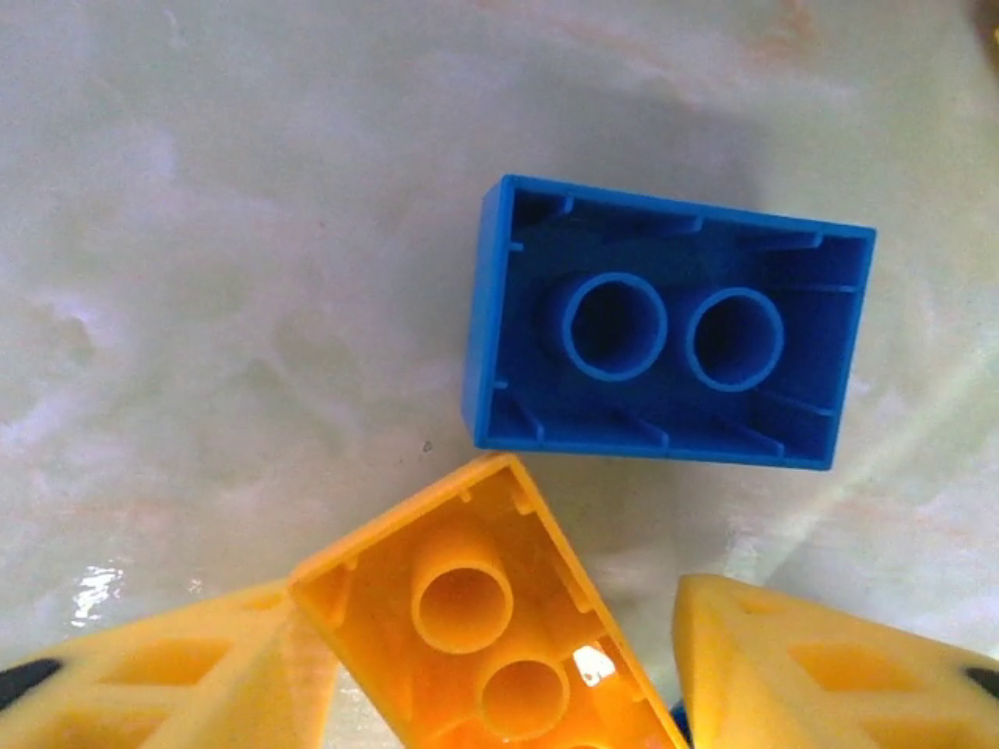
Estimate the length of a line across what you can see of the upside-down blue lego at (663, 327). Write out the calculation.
Actual size ≈ 3.1 cm
Endpoints: (644, 455), (682, 202)
Size in the image = √((682 − 644)² + (455 − 202)²) = 256 px
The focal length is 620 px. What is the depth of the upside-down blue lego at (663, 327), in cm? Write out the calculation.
Depth = focal length × actual size ÷ size in the image = 620 × 3.1 ÷ 256 = 7.5 cm
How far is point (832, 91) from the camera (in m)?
0.096
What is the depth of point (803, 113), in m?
0.096
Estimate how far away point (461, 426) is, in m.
0.096
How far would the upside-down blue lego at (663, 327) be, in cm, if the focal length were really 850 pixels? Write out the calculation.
Depth = focal length × actual size ÷ size in the image = 850 × 3.1 ÷ 256 = 10.3 cm
